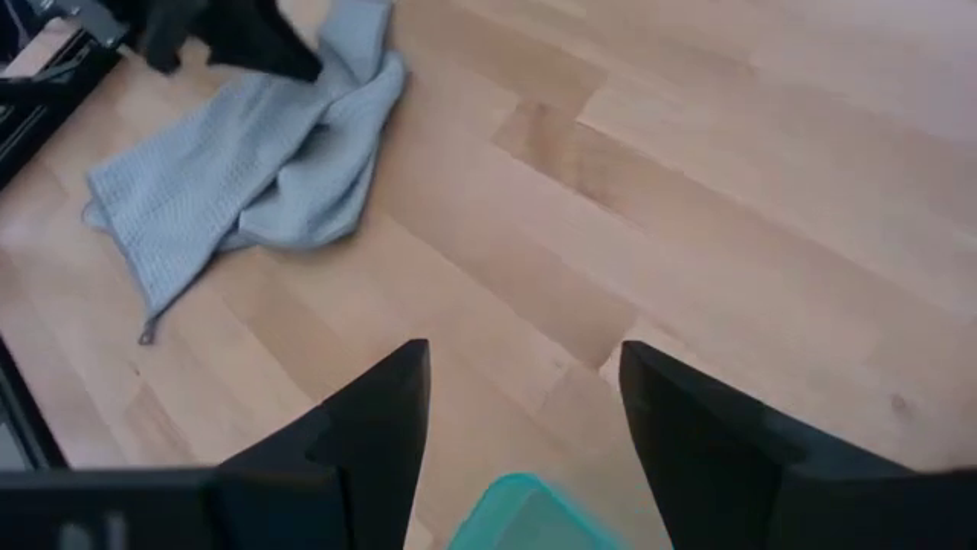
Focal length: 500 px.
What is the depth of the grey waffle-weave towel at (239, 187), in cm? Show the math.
True size ~ 32.1 cm
Edge pixels: (128, 265), (405, 73)
Size in pixels = sqrt((405 - 128)**2 + (265 - 73)**2) = 337 px
Depth = focal length * true size / size in pixels = 500 * 32.1 / 337 = 47.6 cm
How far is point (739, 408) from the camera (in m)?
0.070
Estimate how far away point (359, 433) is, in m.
0.063
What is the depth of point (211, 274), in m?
0.441
